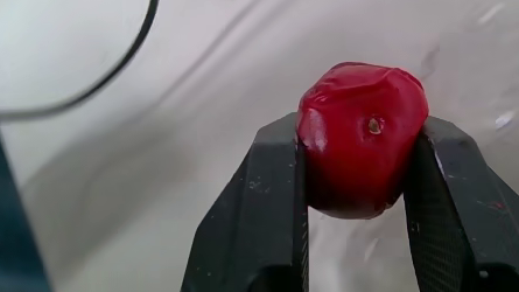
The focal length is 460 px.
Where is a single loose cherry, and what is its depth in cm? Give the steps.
Pixel: (362, 137)
Edge pixels: (348, 217), (370, 65)
Apparent size = √((370 - 348)² + (217 - 65)²) = 154 px
Actual size ≈ 2.8 cm
Depth = focal length × actual size / apparent size = 460 × 2.8 / 154 = 8.4 cm
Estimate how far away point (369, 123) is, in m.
0.077
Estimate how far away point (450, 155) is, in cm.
7.4
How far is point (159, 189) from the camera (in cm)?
27.6
